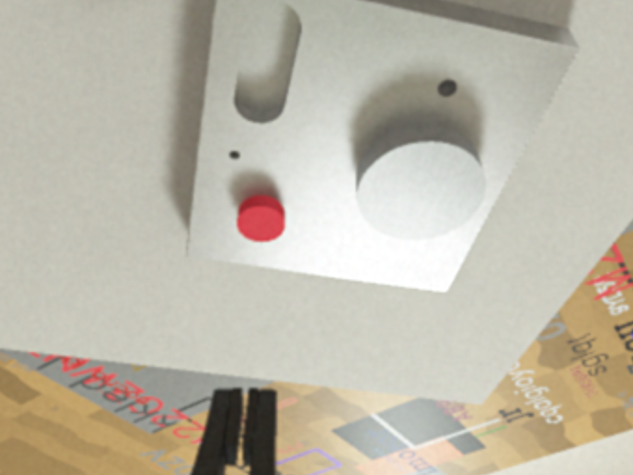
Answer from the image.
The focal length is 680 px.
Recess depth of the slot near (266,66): 0.007 m
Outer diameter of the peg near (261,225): 0.019 m
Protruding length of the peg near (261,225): 0.007 m
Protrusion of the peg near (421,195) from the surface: 0.011 m
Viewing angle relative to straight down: 44°
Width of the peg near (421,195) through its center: 0.048 m
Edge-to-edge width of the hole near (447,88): 0.007 m
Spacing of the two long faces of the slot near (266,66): 0.018 m
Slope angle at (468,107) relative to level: 0°
